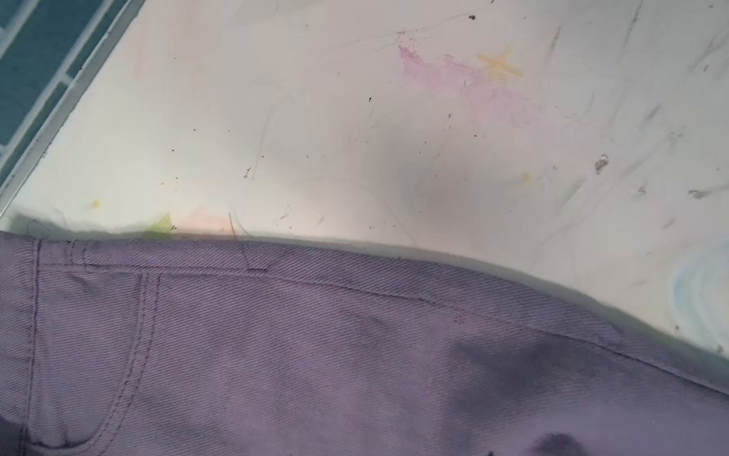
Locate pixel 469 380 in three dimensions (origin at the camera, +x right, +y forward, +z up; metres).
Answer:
(0.048, 0.185, -0.068)

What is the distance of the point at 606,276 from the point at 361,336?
116 millimetres

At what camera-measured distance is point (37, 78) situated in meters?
0.231

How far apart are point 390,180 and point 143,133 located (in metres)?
0.141

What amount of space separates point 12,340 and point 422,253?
22.9 cm

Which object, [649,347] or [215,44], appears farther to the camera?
[215,44]

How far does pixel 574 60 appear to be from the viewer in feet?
0.663

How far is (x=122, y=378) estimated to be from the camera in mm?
183

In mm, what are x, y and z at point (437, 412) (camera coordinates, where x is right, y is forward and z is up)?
(33, 183, -83)

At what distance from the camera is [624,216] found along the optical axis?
0.194 m

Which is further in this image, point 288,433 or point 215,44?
point 215,44

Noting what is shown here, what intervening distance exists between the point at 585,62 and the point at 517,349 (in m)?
0.133

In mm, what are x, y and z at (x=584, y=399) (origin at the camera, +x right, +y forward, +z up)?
(98, 184, -74)

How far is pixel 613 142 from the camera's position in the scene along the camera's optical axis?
0.648ft

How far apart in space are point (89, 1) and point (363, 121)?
20.6 centimetres

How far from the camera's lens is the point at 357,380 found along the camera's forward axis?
18.5 centimetres

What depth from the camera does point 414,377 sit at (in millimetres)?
185

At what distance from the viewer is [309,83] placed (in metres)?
0.204

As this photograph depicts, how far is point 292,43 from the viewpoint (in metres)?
0.207

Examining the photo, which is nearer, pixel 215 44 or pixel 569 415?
pixel 569 415

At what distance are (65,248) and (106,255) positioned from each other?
0.026 metres
